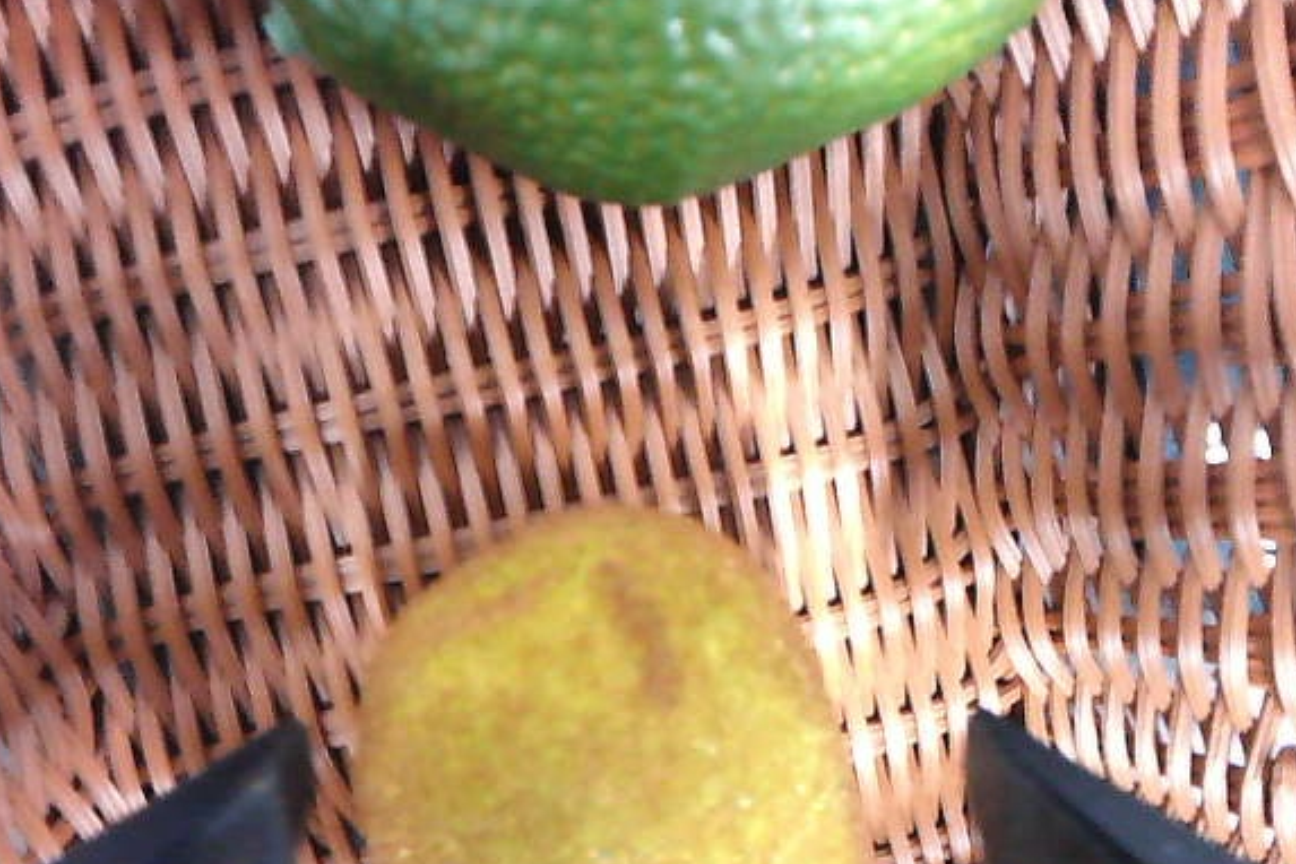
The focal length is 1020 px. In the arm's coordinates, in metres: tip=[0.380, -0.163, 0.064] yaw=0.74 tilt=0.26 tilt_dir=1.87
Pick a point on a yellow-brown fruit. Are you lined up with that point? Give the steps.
Yellow-brown fruit: at (607, 783)
Spot straight below the gripper: (649, 743)
Gap right in the image: about -0.007 m
Gap up in the image: about 0.003 m
Image right, in the arm's axes = (cos(yaw), sin(yaw)) = (cos(0.74), sin(0.74)) = (0.738, 0.674)
Image up, in the arm's axes = (-sin(yaw), cos(yaw)) = (-0.674, 0.738)
Move = gap right * image right + gap up * image up = -0.007 * (0.738, 0.674) + 0.003 * (-0.674, 0.738) = (-0.007, -0.003) m
Goal = tip + move = (0.380, -0.163) + (-0.007, -0.003) = (0.373, -0.166) m
Distance to move = sqrt((-0.007)^2 + (-0.003)^2) = 0.008 m
Lined up (within 0.02 m)? 0.008 < 0.02, so yes
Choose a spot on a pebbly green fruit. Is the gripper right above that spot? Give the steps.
Pebbly green fruit: at (659, 55)
Spot straight below the gripper: (649, 743)
Gap right in the image: about -0.001 m
Gap up in the image: about 0.071 m
Image right, in the arm's axes = (cos(yaw), sin(yaw)) = (cos(0.74), sin(0.74)) = (0.738, 0.674)
Image up, in the arm's axes = (-sin(yaw), cos(yaw)) = (-0.674, 0.738)
Move = gap right * image right + gap up * image up = -0.001 * (0.738, 0.674) + 0.071 * (-0.674, 0.738) = (-0.049, 0.052) m
Goal = tip + move = (0.380, -0.163) + (-0.049, 0.052) = (0.331, -0.111) m
Distance to move = sqrt((-0.049)^2 + 0.052^2) = 0.071 m
Lined up (within 0.02 m)? 0.071 >= 0.02, so no
